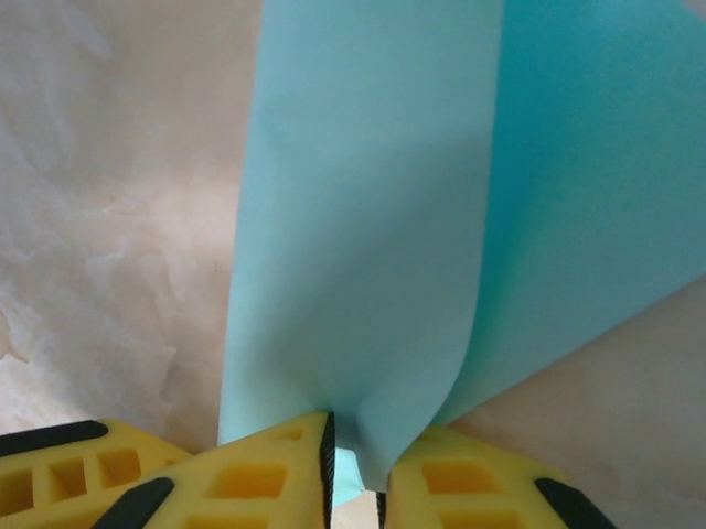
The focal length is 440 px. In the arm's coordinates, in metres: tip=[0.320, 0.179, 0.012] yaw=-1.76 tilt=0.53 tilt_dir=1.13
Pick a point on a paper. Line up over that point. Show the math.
Paper: at (364, 220)
Where the gripper would land: (356, 433)
Offset right in the image ≈ 0.003 m
Offset up in the image ≈ 0.047 m
Image right, in the arm's axes = (cos(yaw), sin(yaw)) = (cos(-1.76), sin(-1.76)) = (-0.188, -0.982)
Image up, in the arm's axes = (-sin(yaw), cos(yaw)) = (0.982, -0.188)
Move = offset right * image right + offset up * image up = 0.003 * (-0.188, -0.982) + 0.047 * (0.982, -0.188) = (0.046, -0.012) m
Goal = tip + move = (0.320, 0.179) + (0.046, -0.012) = (0.366, 0.167) m
Distance to move = sqrt(0.046^2 + (-0.012)^2) = 0.048 m
Lined up already (within 0.02 m)? 0.048 >= 0.02, so no
